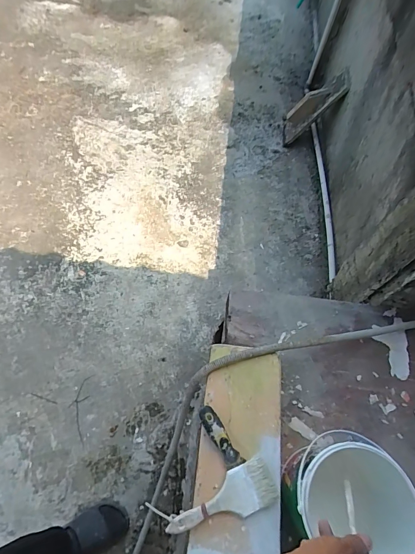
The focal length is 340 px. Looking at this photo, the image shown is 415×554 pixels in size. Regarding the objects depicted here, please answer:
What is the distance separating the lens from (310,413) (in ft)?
2.47

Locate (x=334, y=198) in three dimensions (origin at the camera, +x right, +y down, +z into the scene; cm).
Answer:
(54.1, -33.5, 143.6)

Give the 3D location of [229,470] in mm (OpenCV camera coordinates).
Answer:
(40, 350, 610)

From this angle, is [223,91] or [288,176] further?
[223,91]

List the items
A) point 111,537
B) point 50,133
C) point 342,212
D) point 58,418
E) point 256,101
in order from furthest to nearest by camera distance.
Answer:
point 256,101, point 50,133, point 342,212, point 58,418, point 111,537

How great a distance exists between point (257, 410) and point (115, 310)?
0.75 meters

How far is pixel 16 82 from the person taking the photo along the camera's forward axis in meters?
1.85

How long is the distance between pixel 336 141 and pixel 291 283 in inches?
27.43

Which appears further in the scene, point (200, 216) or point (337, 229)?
point (200, 216)

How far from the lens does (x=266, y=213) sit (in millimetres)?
1511

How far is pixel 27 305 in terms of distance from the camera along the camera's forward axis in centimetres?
125.3

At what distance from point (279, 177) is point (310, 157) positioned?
0.828 feet

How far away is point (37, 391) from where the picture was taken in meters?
1.12

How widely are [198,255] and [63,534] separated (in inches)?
38.33

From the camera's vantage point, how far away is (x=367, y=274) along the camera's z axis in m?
0.95

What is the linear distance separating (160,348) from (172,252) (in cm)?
39.9

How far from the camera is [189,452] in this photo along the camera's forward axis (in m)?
1.04

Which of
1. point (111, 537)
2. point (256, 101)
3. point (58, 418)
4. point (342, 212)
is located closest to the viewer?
point (111, 537)

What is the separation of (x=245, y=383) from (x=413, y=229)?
1.702ft

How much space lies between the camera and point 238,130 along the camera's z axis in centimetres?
176.1

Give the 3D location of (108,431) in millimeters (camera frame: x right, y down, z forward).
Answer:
(-315, 491, 1069)

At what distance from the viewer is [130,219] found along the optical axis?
4.718 ft

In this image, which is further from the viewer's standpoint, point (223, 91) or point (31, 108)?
point (223, 91)
